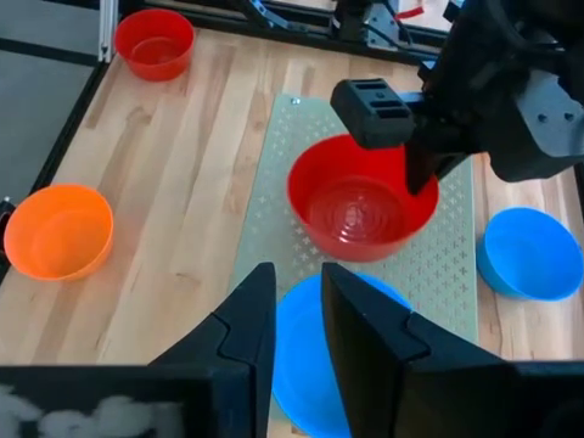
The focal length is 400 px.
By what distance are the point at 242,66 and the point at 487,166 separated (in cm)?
40.2

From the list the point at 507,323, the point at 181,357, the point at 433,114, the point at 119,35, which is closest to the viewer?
the point at 181,357

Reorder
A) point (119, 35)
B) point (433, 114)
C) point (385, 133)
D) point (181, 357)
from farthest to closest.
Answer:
point (119, 35) > point (433, 114) > point (385, 133) > point (181, 357)

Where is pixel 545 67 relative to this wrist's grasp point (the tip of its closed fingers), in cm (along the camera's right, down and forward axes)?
(13.4, -10.1, 11.3)

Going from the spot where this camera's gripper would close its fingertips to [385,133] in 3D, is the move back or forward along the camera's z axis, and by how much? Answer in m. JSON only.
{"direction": "forward", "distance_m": 0.134}

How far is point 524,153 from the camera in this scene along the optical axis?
0.764 feet

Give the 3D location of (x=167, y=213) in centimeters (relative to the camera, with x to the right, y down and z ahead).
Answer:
(-16.2, -0.7, 50.5)

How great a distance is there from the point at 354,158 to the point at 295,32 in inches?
14.40

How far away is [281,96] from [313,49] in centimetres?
12.0

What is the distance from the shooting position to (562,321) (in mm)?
505

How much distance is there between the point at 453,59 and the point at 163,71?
1.489 feet

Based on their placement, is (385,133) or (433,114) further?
(433,114)

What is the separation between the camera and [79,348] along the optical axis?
42.5cm

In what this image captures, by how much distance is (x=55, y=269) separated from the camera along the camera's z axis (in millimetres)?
455

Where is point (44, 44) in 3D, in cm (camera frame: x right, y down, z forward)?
(-107.4, -75.8, 164.3)

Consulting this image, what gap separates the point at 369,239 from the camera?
1.218 feet

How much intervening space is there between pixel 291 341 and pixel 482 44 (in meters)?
0.222

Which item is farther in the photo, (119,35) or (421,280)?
(119,35)

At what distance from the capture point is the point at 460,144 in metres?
0.279

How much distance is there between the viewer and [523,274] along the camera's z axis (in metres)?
0.522

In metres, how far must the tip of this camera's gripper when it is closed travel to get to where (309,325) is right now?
0.190

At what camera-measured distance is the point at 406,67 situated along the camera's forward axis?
2.187 feet

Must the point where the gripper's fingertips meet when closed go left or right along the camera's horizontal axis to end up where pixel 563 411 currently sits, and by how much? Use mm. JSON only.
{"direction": "right", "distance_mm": 22}

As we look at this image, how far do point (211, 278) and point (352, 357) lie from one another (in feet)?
1.351

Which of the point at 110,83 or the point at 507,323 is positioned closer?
the point at 507,323

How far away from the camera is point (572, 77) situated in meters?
0.185

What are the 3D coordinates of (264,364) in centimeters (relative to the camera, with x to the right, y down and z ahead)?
(-0.5, 2.7, 7.3)
